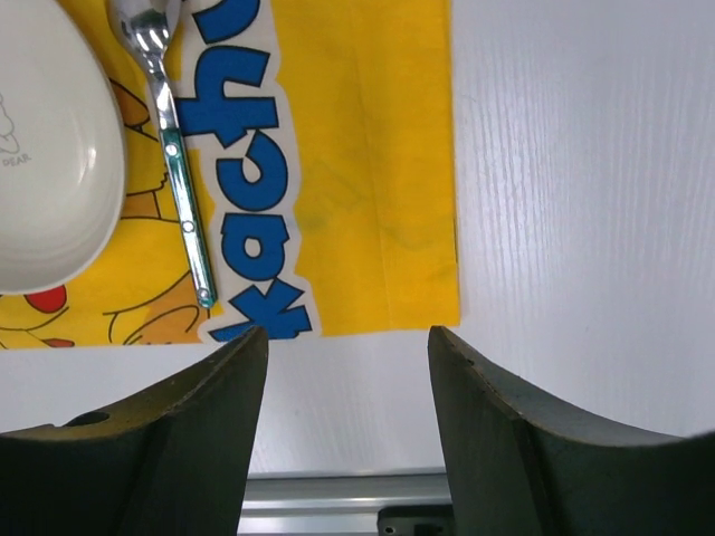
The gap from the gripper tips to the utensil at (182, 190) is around 6.5 inches.
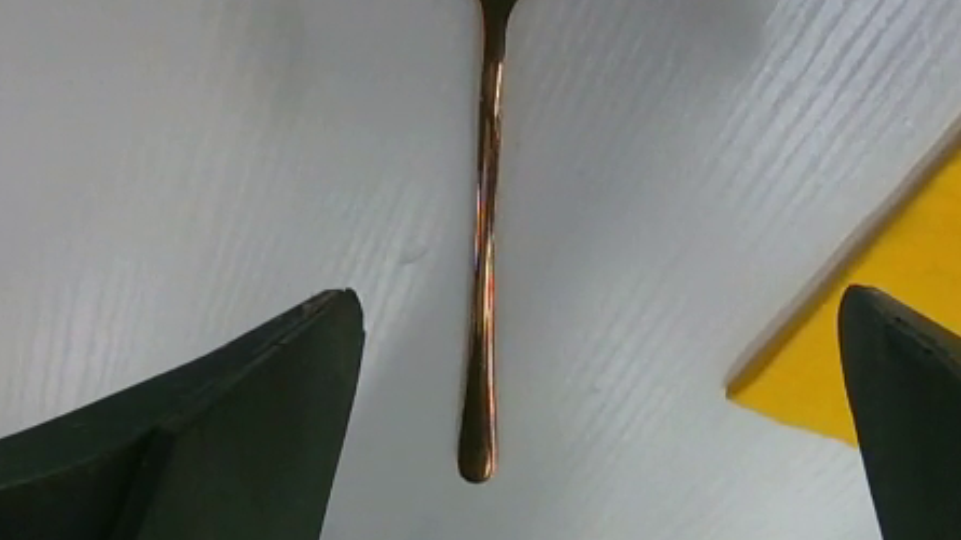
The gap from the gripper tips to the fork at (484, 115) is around 2.1 inches.
